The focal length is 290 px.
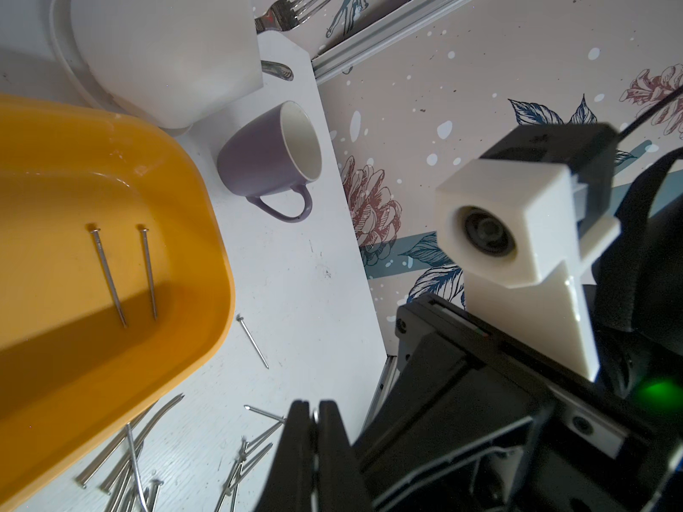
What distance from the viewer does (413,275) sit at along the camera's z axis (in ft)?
2.455

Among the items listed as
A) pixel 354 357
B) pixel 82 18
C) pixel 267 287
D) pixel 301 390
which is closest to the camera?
pixel 82 18

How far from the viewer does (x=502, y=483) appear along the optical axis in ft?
0.358

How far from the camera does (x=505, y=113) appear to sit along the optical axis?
59.6cm

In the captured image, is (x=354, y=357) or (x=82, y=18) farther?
(x=354, y=357)

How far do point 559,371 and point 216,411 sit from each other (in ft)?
0.915

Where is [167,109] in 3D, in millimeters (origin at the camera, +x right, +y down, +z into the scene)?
(-136, -107, 212)

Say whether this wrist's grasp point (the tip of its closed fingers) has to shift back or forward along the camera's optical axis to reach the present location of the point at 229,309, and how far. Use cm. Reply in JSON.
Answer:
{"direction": "forward", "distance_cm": 12.9}

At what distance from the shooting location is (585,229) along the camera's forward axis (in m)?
0.093

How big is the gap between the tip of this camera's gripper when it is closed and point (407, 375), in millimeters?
40

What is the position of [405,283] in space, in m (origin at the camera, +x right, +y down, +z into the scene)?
(0.161, 0.066, 0.760)

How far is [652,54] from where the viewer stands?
0.511m

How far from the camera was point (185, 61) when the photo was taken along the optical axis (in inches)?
7.13

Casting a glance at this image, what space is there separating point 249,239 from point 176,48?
8.25 inches

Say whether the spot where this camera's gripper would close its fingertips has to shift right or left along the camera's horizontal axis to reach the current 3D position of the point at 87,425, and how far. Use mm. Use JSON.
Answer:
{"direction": "left", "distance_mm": 126}

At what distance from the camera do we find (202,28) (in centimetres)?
17.0

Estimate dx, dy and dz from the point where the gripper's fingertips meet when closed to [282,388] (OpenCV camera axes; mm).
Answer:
(-70, 109, 270)

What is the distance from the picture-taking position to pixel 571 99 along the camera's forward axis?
55.7 centimetres

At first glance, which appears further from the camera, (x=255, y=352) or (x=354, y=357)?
(x=354, y=357)

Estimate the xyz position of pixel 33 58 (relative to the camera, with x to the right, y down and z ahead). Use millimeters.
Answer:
(-216, -130, 181)

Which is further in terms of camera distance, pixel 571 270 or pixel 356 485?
pixel 571 270

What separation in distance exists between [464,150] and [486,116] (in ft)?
0.230

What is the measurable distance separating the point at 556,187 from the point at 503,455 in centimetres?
8.4

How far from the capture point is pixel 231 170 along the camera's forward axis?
1.021 feet

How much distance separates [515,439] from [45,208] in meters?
0.277

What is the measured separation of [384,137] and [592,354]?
0.655 metres

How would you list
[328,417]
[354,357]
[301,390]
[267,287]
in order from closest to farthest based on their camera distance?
[328,417] < [267,287] < [301,390] < [354,357]
